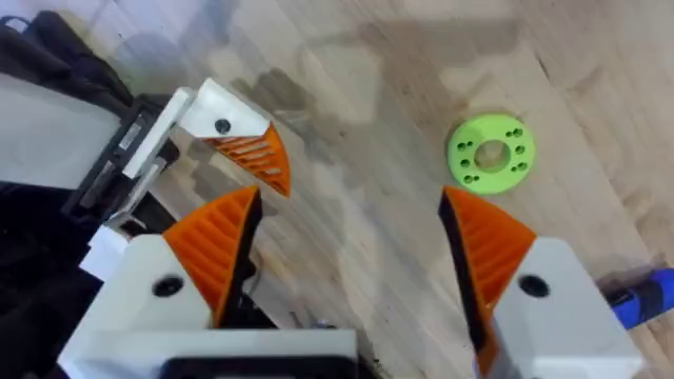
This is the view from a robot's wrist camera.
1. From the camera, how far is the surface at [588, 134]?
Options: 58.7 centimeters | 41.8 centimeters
41.8 centimeters
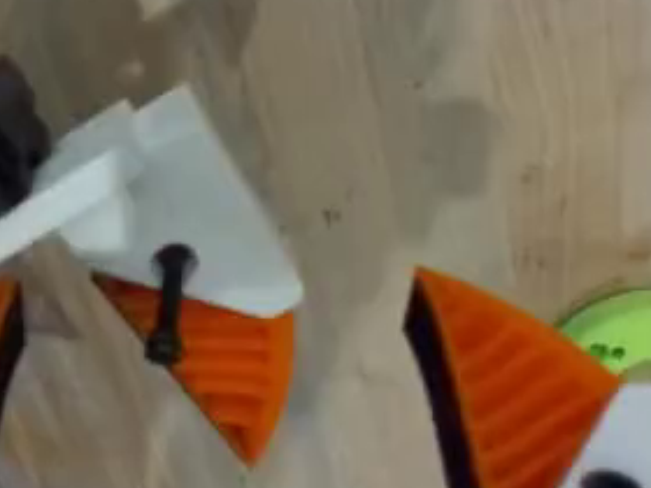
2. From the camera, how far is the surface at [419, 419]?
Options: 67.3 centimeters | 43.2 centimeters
43.2 centimeters
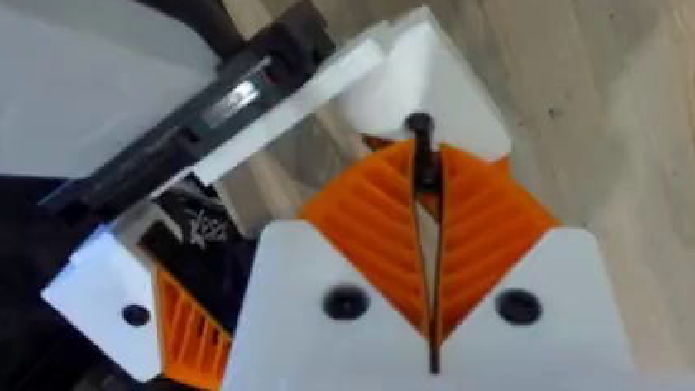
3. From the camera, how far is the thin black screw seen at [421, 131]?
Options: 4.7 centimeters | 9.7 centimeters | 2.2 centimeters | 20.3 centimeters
20.3 centimeters
